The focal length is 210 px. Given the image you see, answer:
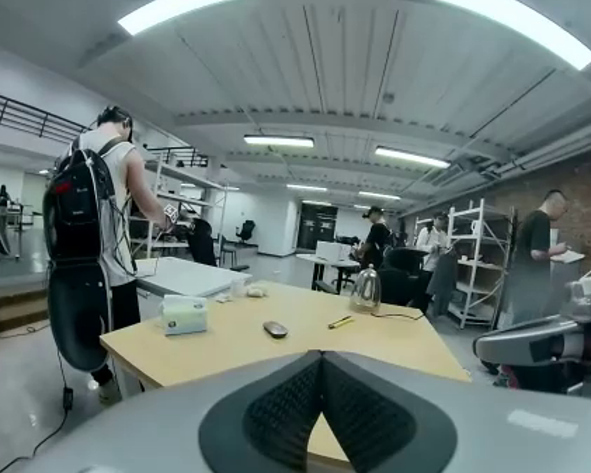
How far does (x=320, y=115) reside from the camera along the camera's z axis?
2840 mm

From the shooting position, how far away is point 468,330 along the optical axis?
234.3cm

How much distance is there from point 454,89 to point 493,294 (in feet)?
9.484

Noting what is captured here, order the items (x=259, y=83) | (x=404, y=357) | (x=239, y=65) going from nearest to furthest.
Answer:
(x=404, y=357)
(x=239, y=65)
(x=259, y=83)

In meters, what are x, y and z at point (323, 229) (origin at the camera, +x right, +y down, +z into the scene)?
(0.707, -0.184, 5.328)

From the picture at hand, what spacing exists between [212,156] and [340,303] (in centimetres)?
472.8

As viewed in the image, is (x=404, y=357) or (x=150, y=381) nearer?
(x=150, y=381)

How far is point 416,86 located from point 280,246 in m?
4.333

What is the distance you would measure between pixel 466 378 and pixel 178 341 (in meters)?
0.833

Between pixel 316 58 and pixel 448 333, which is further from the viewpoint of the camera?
pixel 448 333

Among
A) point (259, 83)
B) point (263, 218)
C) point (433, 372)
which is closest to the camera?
point (433, 372)

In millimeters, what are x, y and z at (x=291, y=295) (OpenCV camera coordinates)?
(-26, 321, 1128)

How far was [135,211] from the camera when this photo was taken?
3.057 m

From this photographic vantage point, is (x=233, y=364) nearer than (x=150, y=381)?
No

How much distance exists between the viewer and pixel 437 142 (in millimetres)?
2496

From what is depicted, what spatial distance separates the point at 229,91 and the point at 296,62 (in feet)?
3.725

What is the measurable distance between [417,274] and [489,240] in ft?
8.490

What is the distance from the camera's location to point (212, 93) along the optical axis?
8.724 feet

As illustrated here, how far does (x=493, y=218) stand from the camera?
258.9 centimetres

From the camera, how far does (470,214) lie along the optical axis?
2.748 metres

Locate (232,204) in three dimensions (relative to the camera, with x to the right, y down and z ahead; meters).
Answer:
(-1.718, -0.884, 5.699)

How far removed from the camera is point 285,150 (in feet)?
15.015

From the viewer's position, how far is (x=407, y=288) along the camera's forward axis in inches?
46.78
